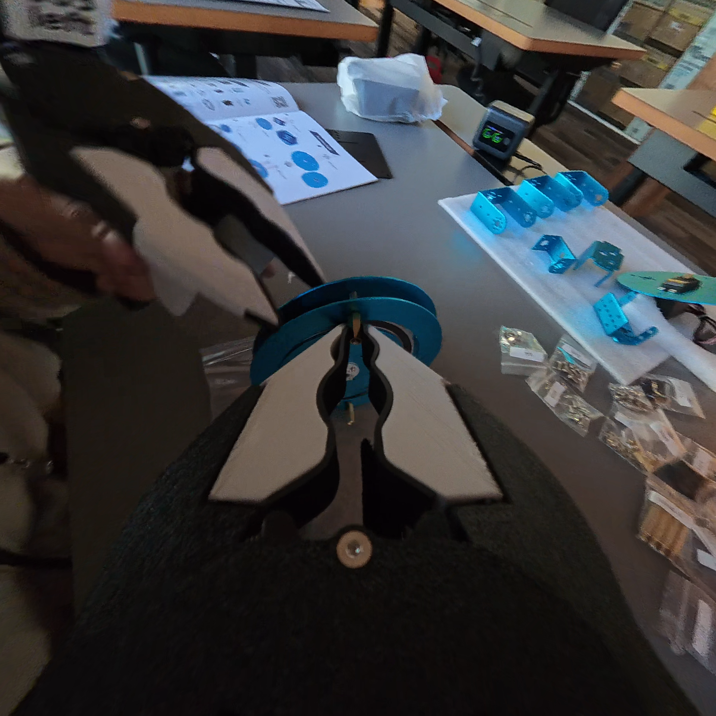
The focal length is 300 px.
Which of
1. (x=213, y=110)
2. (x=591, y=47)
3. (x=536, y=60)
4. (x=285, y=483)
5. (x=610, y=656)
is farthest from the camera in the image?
(x=536, y=60)

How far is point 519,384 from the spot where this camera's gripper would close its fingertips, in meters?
0.200

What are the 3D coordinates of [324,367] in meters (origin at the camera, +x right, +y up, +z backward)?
(-0.011, -0.003, -0.103)

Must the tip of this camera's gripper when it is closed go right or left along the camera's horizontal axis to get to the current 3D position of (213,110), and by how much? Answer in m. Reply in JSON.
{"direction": "left", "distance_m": 0.208}

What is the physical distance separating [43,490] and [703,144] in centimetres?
140.4

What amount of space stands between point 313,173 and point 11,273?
0.333 metres

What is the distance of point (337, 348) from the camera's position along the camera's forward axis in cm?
11.7

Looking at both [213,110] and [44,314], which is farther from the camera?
[213,110]

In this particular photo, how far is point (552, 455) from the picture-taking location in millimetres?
245

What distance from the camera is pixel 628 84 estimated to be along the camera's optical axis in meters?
2.914

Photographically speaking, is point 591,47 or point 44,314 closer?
point 44,314

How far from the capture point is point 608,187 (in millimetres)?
2030

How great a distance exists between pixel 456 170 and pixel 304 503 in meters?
0.552

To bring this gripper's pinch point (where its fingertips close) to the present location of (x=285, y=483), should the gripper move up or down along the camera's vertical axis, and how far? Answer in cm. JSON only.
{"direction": "down", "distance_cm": 4.3}

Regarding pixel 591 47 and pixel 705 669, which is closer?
pixel 705 669

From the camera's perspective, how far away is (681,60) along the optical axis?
2.546m

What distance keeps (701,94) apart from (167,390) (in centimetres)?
182.0

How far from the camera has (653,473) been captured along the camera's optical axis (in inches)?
9.77

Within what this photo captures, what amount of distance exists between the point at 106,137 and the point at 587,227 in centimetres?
55.1

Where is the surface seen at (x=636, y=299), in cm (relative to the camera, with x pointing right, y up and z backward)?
(31.2, 6.5, -33.6)

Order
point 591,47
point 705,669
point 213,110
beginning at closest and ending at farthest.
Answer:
1. point 705,669
2. point 213,110
3. point 591,47

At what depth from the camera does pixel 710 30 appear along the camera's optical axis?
2.385m

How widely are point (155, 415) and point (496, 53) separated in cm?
176.3

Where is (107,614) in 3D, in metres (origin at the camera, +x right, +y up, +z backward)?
(-0.040, -0.040, -0.047)

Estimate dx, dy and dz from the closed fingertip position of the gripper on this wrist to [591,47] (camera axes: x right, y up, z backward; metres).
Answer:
(0.934, 1.223, -1.047)

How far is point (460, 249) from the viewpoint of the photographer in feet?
1.223

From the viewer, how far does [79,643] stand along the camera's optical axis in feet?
0.146
